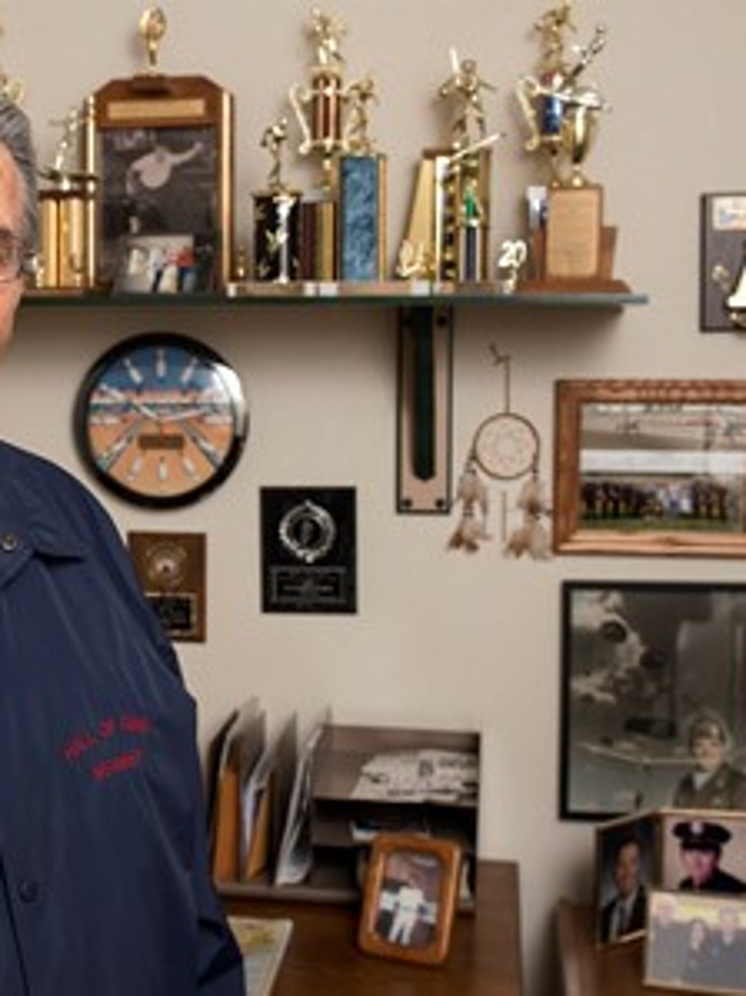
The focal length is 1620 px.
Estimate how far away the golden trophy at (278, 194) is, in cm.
242.0
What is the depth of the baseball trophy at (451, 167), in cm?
237.3
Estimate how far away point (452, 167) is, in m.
2.331
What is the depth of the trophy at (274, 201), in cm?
242.0
